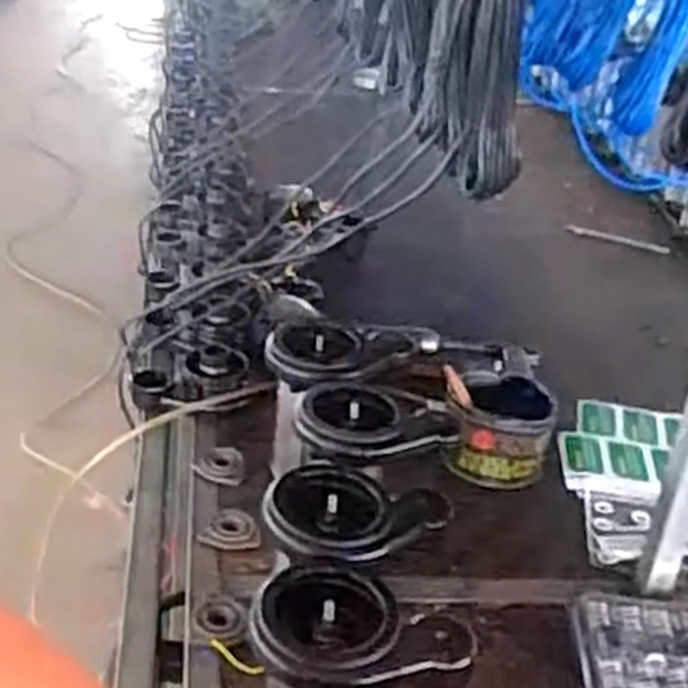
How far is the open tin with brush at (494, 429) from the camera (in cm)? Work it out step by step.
Edges: (505, 374), (504, 490)
Actual size across the view ≈ 14.7 cm
Size in pixels = √((505 − 504)² + (490 − 374)²) = 116 px
Focal length ≈ 1010 px
Distance from the camera = focal length × actual size ÷ size in pixels = 1010 × 14.7 ÷ 116 = 128.0 cm
